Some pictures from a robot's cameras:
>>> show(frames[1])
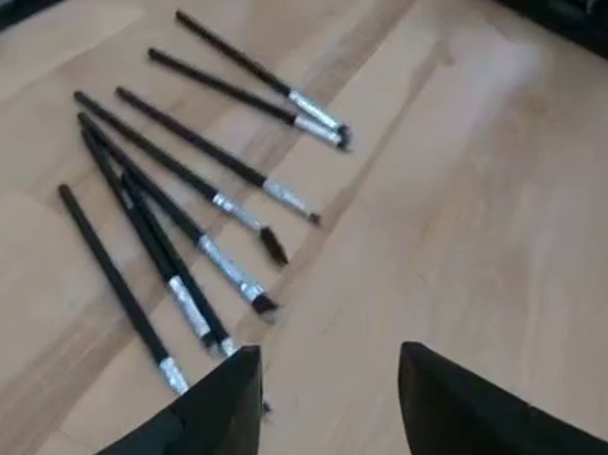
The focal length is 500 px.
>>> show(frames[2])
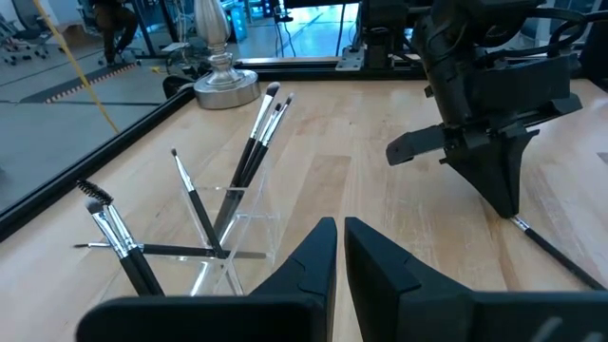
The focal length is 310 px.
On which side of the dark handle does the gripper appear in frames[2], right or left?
left

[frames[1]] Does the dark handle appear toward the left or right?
left

